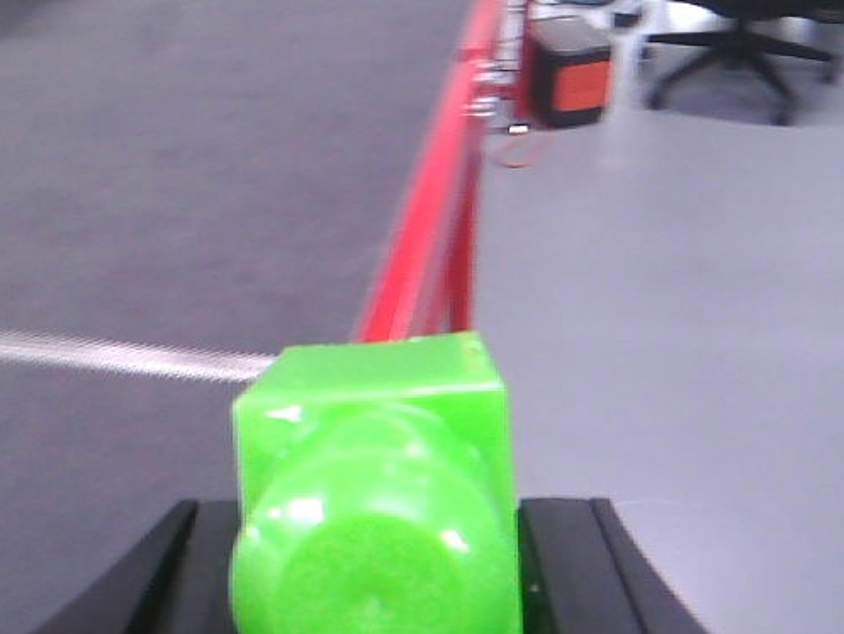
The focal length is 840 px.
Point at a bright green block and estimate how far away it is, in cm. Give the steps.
Pixel: (374, 575)
Edge pixels: (232, 559), (516, 543)
Apparent size = sqrt((516 - 232)**2 + (559 - 543)**2) = 284 px
Real size ~ 3.1 cm
Distance = focal length * real size / apparent size = 840 * 3.1 / 284 = 9.2 cm
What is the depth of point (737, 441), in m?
1.61
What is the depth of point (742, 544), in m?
1.43
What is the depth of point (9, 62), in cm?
117.1
